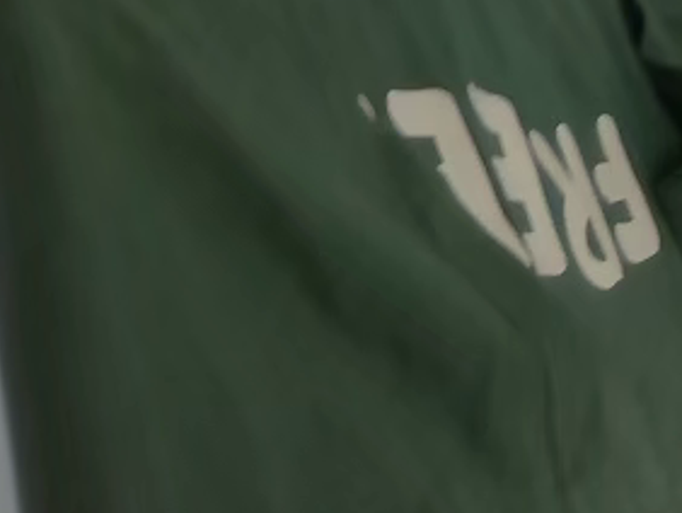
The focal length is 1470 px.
The spot at pixel column 305, row 243: how much farther than the spot at pixel column 1, row 146? Round it. Tell me briefly.
by 5 cm
I'm trying to figure out if the spot at pixel column 596, row 131 or the spot at pixel column 221, row 185 is closer to the camera. Which? Tell me briefly.
Pretty sure it's the spot at pixel column 221, row 185.
Which of these two is further from the camera: the spot at pixel column 61, row 468, the spot at pixel column 344, row 95? Tell me briefly.
The spot at pixel column 344, row 95 is more distant.
Please report the distance between the lens and the spot at pixel column 56, row 504. Round it. Tell me briefly.
Roughly 21 cm from the viewpoint.
